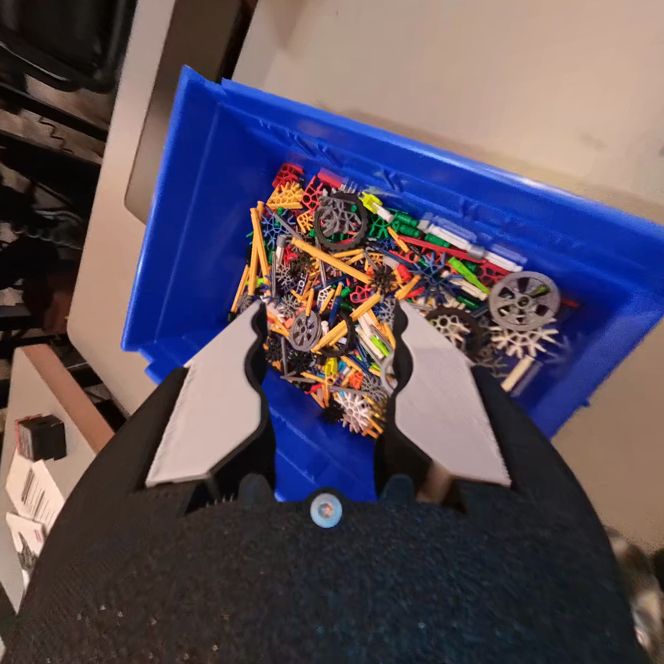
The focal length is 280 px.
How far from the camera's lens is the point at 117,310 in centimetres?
41.1

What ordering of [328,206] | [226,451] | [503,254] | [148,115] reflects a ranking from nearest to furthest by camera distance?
[226,451], [503,254], [328,206], [148,115]

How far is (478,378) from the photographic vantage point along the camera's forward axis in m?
0.086

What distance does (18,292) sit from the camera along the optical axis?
71.53 inches

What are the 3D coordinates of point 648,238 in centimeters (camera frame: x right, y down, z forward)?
(11.0, -3.3, 9.7)

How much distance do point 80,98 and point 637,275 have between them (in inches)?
100.21

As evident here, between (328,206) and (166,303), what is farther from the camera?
(166,303)

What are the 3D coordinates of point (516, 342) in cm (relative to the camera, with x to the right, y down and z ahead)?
(12.6, 0.7, 19.1)

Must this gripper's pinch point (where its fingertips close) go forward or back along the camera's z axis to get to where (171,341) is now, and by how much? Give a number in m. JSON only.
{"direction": "forward", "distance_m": 0.112}

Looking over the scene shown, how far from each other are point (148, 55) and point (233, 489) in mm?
480

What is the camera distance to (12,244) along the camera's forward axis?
149.1 centimetres

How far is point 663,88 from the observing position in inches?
6.19

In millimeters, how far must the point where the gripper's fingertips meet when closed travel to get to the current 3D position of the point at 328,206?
93

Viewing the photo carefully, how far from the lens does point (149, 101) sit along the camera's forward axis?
0.333 m

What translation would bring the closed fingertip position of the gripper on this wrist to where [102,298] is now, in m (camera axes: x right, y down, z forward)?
(-0.350, -0.035, 0.274)

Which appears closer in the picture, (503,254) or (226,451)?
(226,451)

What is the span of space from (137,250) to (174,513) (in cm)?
42.3

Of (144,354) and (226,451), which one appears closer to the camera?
(226,451)

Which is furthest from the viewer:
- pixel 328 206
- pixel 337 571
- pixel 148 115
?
pixel 148 115

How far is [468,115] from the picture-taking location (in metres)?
0.198

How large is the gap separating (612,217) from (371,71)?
21.9 centimetres

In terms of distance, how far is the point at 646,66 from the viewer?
159 mm

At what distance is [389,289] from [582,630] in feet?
0.639

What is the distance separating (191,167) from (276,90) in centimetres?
13.0

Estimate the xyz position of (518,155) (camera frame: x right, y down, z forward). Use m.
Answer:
(0.126, -0.120, 0.189)

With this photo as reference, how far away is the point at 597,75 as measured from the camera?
0.551 feet

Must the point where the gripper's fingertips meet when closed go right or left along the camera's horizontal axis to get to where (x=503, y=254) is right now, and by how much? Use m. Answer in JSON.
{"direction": "right", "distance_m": 0.111}
